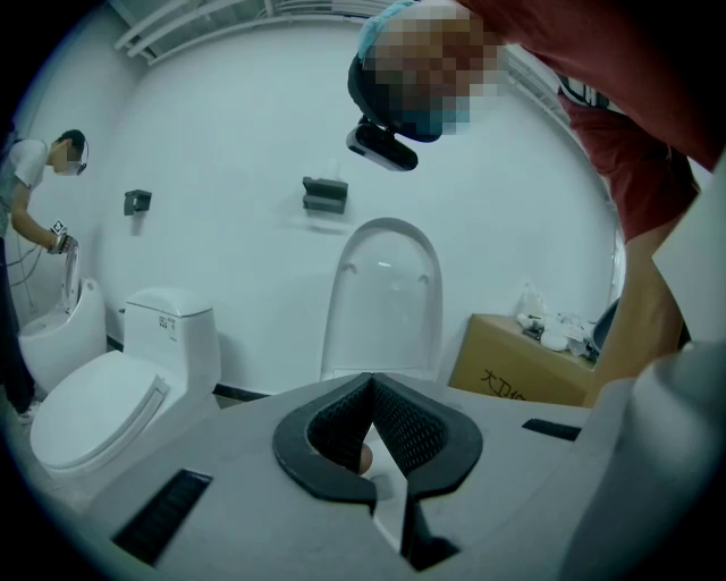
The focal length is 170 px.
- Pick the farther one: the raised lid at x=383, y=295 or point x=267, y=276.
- My answer is point x=267, y=276.
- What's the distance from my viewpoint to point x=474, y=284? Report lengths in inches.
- Looks like 31.9 in.
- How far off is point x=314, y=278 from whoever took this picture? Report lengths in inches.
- The camera is 27.3 in from point x=314, y=278.
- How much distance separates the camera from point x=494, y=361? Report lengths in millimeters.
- Its depth is about 679 mm.
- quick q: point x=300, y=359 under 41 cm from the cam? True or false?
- False.
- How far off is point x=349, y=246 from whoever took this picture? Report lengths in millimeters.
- About 487 mm from the camera.
